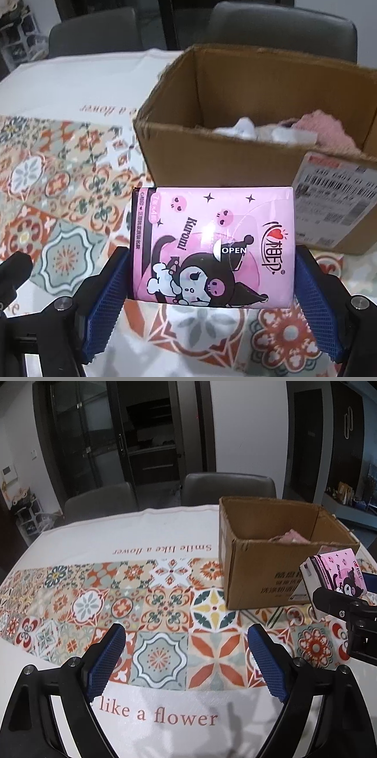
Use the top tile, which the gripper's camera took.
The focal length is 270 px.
[request] check: width of the pink Kuromi tissue pack at column 213, row 248 < 4 inches? Yes or no?
[reply] Yes
[request] Need the closer of the pink Kuromi tissue pack at column 213, row 248 and the open cardboard box at column 371, row 213 to the camera.
[reply] pink Kuromi tissue pack
